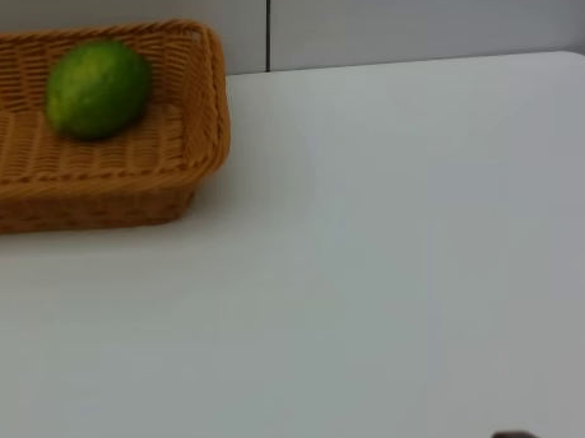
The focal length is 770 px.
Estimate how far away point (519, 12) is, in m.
0.646
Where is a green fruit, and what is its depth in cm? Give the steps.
Pixel: (98, 87)
Edges: (47, 89), (149, 89)
Size in the image = 149 - 47 = 102 px
Physical size ≈ 7.9 cm
Distance = focal length * physical size / size in the image = 770 * 7.9 / 102 = 59.6 cm
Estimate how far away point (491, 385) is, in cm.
43.1
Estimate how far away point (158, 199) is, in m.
0.515
